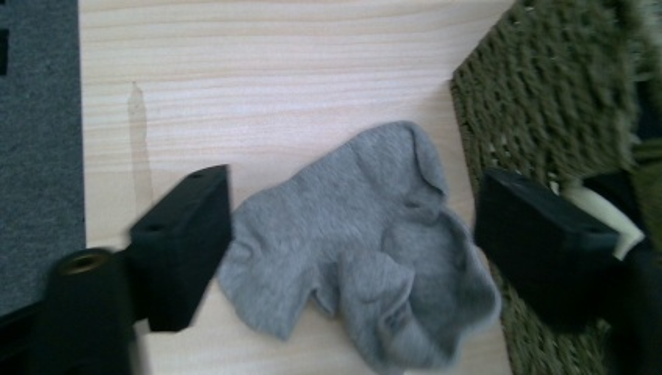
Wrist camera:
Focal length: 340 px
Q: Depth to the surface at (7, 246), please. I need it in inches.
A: Somewhere near 30.8in.
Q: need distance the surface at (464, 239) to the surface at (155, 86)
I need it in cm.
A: About 21.2cm.
